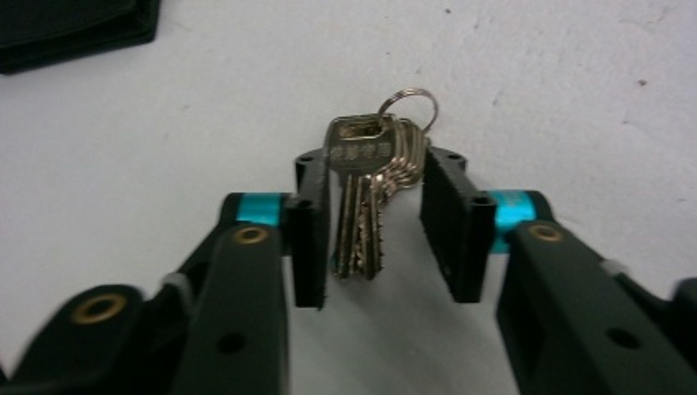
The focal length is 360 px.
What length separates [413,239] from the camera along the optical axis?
0.11 metres

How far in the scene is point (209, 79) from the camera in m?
0.15

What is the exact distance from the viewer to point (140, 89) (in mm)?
158

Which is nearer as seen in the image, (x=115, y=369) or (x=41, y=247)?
(x=115, y=369)

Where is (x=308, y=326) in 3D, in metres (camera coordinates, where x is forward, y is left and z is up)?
(0.108, 0.012, -0.039)

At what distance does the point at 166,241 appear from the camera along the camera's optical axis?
0.421ft

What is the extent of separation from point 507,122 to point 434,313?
65 mm

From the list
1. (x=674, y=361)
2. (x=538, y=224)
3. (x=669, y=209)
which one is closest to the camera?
(x=674, y=361)

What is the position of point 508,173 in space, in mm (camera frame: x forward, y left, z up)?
(110, -49, 7)

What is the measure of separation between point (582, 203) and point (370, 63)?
8.6 cm

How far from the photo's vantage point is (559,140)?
4.33 inches

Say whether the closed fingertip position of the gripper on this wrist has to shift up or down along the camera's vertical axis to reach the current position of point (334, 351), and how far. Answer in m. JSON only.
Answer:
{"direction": "down", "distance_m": 0.038}

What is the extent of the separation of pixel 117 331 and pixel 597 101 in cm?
13.6

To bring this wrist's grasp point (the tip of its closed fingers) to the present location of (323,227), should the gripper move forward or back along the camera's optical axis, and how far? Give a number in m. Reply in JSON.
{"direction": "back", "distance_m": 0.029}

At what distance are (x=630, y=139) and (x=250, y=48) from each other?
0.14 metres

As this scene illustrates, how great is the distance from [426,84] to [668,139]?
7.3cm

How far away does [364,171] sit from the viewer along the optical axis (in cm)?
10.5

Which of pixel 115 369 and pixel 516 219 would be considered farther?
pixel 516 219

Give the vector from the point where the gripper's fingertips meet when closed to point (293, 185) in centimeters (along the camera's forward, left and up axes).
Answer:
(1.2, 2.8, 1.1)

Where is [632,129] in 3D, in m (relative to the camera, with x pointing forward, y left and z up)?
(0.106, -0.085, 0.020)

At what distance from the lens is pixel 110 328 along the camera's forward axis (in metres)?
0.05

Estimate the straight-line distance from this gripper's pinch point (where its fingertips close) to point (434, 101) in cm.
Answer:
4.6

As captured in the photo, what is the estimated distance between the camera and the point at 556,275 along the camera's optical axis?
0.197ft

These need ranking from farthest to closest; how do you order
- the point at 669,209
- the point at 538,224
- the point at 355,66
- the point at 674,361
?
the point at 355,66
the point at 669,209
the point at 538,224
the point at 674,361

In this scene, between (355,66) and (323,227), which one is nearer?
(323,227)

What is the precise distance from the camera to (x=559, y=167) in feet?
0.35

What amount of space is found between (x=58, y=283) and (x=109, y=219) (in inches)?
1.14
